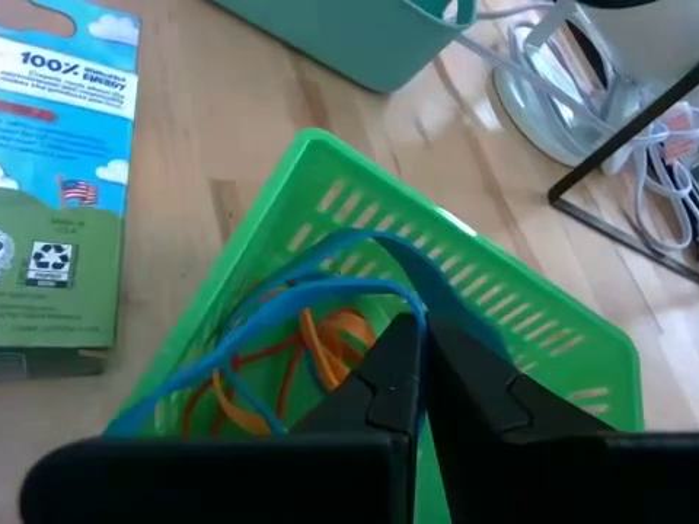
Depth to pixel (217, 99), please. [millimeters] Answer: ~215mm
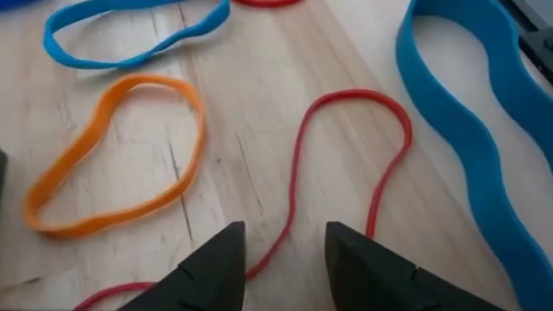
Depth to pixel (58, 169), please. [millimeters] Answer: ~110mm
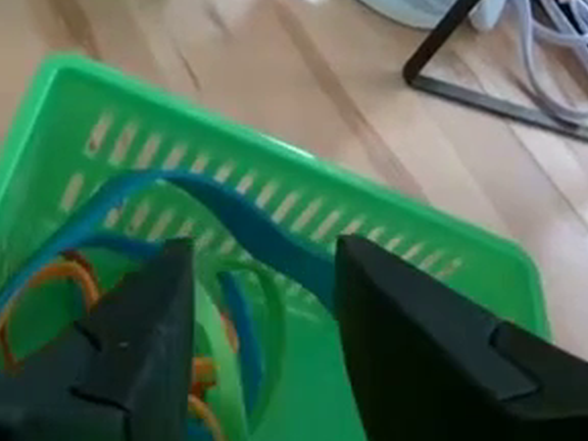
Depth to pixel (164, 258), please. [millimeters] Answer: ~94mm
